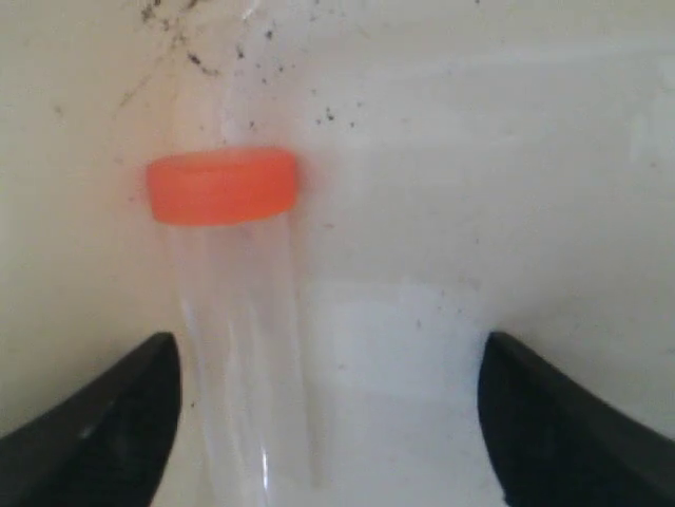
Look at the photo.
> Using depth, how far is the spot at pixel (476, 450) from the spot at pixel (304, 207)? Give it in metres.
Around 0.070 m.
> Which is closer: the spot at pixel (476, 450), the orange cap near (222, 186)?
I'd say the orange cap near (222, 186).
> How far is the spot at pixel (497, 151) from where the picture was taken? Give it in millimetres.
104 mm or so.
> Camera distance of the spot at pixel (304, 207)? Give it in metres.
Close to 0.123 m.
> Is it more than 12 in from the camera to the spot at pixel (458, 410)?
no
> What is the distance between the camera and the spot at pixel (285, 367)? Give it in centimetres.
13.5 cm or so.
